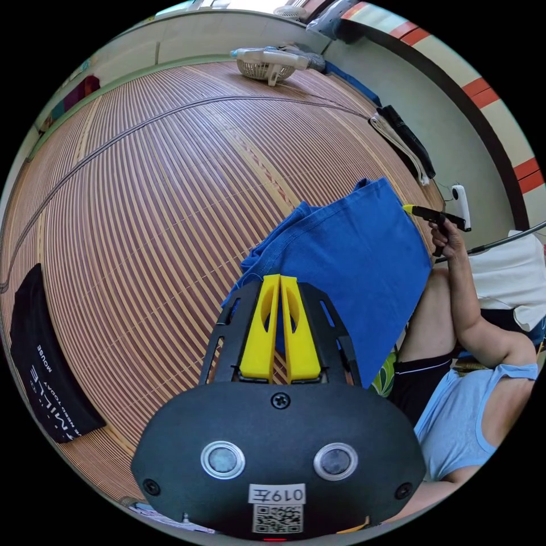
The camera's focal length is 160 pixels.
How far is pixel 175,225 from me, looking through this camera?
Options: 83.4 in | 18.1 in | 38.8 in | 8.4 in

8.4 in

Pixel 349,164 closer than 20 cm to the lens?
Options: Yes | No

No

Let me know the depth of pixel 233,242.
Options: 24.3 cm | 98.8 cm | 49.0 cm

24.3 cm

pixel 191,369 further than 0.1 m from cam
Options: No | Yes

Yes

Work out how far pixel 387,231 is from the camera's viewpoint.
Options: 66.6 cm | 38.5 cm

38.5 cm

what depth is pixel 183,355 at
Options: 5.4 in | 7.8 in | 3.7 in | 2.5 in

7.8 in

